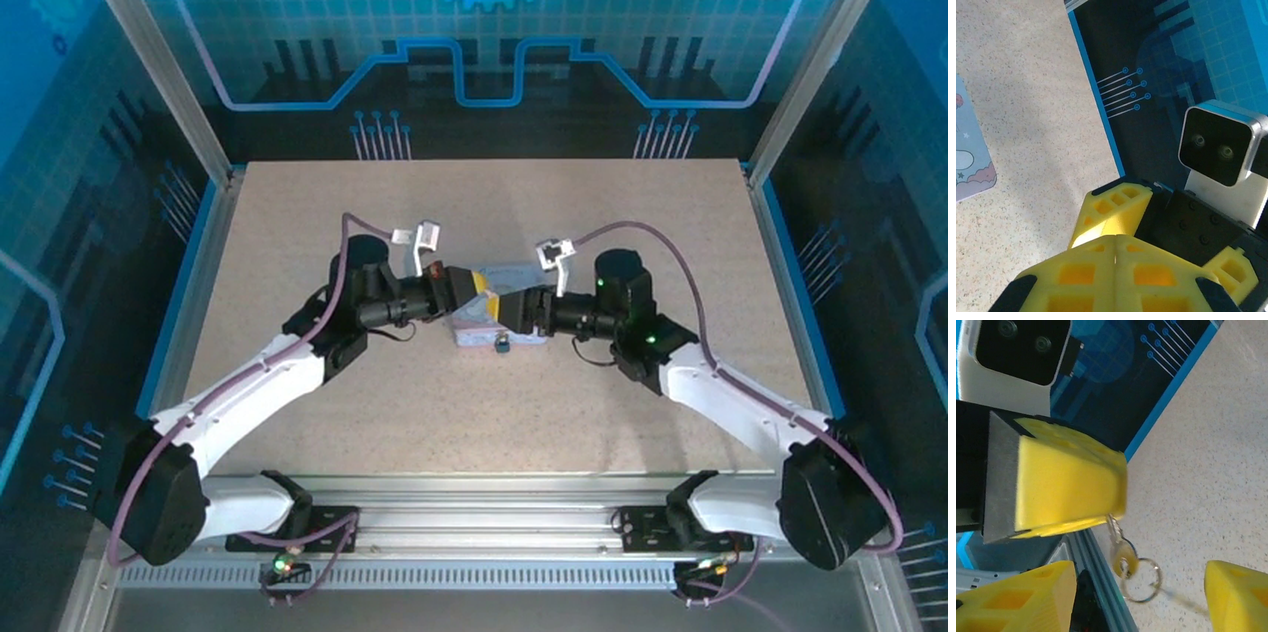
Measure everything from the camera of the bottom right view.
the key at column 1121, row 555 alignment move from the gripper axis	6 mm left and 10 mm up
depth to the key at column 1121, row 555	87 mm
